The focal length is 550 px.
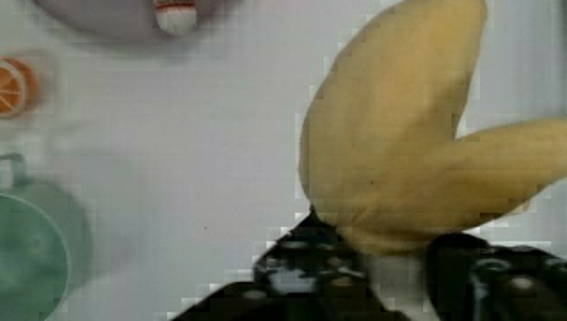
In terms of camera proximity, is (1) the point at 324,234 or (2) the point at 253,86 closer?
(1) the point at 324,234

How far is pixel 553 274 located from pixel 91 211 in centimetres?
44.7

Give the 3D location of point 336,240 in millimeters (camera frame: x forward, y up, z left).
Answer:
(141, -20, -14)

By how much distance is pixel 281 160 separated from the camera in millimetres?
505

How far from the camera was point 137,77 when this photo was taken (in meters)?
0.50

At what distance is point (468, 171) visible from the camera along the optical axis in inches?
5.54

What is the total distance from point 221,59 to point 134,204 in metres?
0.16

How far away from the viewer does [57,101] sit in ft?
1.63

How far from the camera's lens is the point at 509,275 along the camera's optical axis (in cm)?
12.3

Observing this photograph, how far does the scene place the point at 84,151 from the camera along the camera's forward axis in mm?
500

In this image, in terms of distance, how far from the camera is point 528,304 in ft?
0.36

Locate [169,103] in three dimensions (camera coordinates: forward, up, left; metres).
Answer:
(0.503, 0.053, 0.105)

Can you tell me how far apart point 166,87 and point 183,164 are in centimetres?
7.3

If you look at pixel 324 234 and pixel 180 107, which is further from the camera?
pixel 180 107

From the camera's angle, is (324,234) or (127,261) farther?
(127,261)

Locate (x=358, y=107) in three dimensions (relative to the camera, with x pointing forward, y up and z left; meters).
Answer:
(0.151, 0.015, -0.021)

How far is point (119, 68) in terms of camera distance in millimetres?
497

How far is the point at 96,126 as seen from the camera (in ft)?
1.64

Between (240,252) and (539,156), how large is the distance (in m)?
0.39

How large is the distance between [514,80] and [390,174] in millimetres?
408
